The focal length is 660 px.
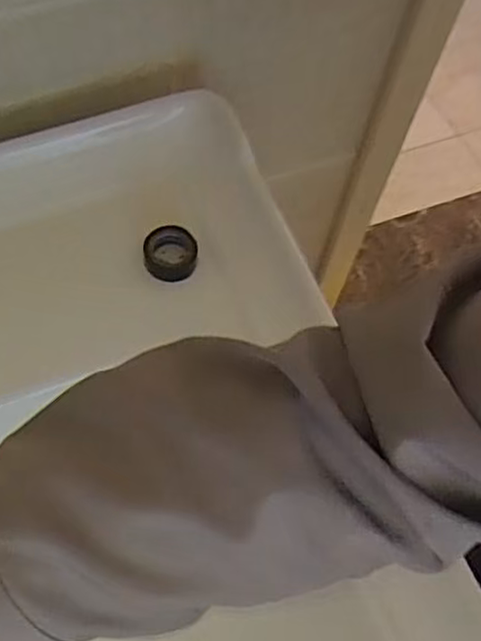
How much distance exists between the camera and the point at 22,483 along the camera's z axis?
0.230 metres

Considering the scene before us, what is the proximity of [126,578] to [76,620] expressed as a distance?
0.92 inches

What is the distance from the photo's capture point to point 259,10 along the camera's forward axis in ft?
2.003

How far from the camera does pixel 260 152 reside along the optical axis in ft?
2.586

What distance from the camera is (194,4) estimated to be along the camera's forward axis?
1.868ft

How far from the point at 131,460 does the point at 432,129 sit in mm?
1581

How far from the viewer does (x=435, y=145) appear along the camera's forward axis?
1648 millimetres

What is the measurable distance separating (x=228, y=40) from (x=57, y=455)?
19.98 inches

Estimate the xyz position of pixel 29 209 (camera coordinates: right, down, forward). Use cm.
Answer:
(-18.5, -9.6, 55.9)

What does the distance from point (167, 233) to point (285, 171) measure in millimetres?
323

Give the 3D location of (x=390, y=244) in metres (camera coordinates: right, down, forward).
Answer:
(0.325, -0.167, 1.487)

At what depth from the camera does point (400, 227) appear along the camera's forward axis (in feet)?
4.990

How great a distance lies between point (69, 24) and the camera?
52.9 cm

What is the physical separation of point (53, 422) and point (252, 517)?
3.33 inches

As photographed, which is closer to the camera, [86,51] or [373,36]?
[86,51]

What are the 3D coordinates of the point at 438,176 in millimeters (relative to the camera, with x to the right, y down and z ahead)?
(465, -341, 1628)

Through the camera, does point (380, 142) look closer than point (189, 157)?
No

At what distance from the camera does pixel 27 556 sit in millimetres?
217

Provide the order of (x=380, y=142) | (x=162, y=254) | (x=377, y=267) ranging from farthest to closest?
1. (x=377, y=267)
2. (x=380, y=142)
3. (x=162, y=254)

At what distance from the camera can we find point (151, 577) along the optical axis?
23.0cm

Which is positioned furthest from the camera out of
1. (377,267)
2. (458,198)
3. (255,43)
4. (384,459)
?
(458,198)

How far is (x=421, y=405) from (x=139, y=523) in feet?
0.334

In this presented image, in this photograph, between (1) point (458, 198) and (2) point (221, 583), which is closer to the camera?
(2) point (221, 583)
